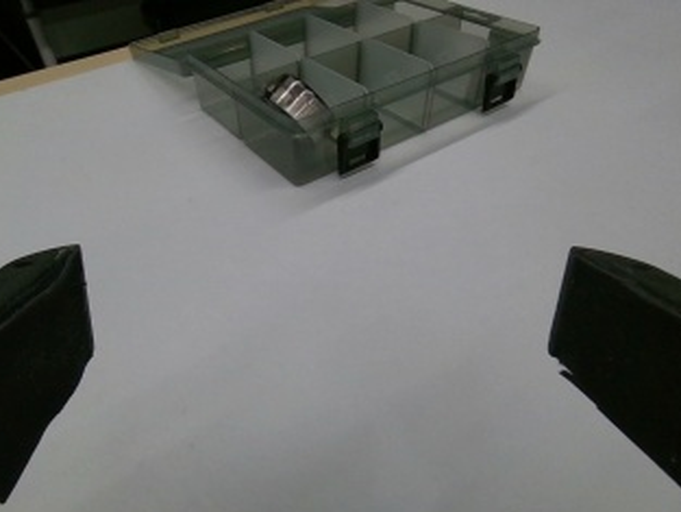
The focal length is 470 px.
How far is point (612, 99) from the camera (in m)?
0.316
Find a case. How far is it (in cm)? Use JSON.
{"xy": [403, 64], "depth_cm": 28.4}
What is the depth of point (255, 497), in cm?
14.5
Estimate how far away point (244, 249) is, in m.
0.228
